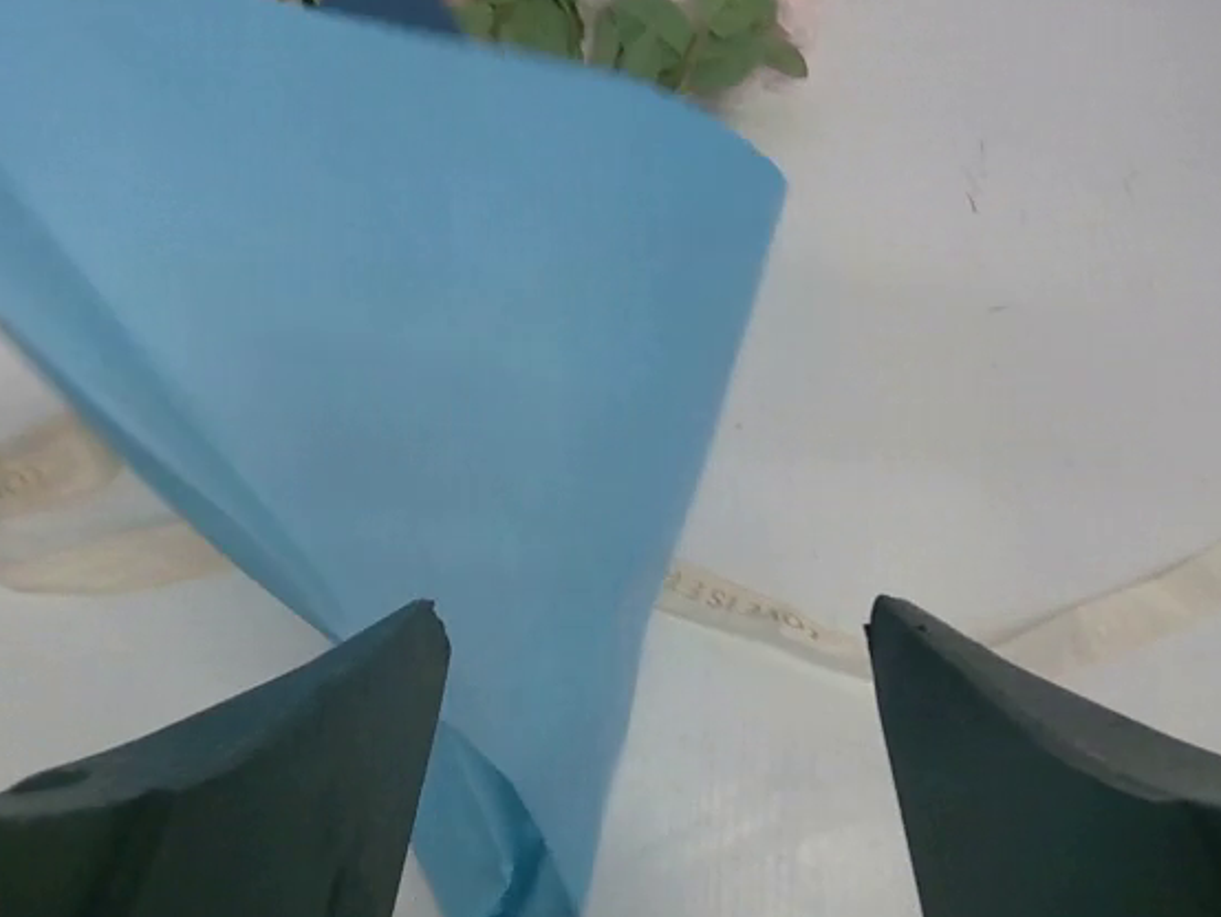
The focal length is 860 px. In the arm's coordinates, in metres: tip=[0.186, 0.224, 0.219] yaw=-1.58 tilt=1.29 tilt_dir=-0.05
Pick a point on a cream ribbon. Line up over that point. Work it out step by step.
Cream ribbon: pixel (42, 475)
Spot straight below the gripper: (608, 769)
Gap right in the image ≈ -0.235 m
Gap up in the image ≈ 0.113 m
Image right, in the arm's axes = (cos(yaw), sin(yaw)) = (cos(-1.58), sin(-1.58)) = (-0.009, -1.000)
Image up, in the arm's axes = (-sin(yaw), cos(yaw)) = (1.000, -0.009)
Move = gap right × image right + gap up × image up = -0.235 × (-0.009, -1.000) + 0.113 × (1.000, -0.009) = (0.115, 0.234) m
Goal = tip + move = (0.186, 0.224) + (0.115, 0.234) = (0.301, 0.458) m
Distance to move = √(0.115² + 0.234²) = 0.261 m
Lined up before the move (within 0.02 m)? 0.261 ≥ 0.02, so no
